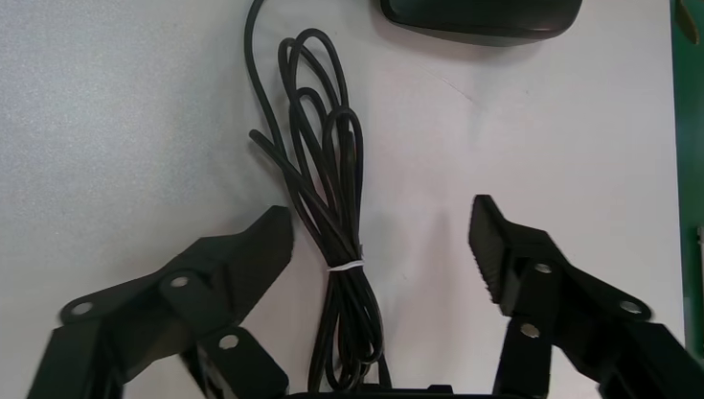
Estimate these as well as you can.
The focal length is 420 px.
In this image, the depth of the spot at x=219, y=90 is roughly 16 cm.
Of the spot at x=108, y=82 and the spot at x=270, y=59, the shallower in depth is the spot at x=108, y=82.
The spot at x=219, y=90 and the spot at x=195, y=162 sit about 3 cm from each other.
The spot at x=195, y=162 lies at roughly 16 cm from the camera.
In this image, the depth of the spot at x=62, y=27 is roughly 14 cm.
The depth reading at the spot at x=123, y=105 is 15 cm.
